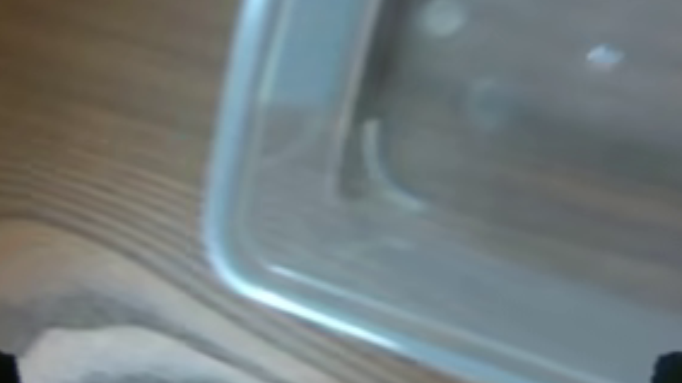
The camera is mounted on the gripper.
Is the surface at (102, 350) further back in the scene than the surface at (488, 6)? yep
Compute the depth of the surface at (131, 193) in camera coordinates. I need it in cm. 33.0 cm
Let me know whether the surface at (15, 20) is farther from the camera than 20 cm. yep
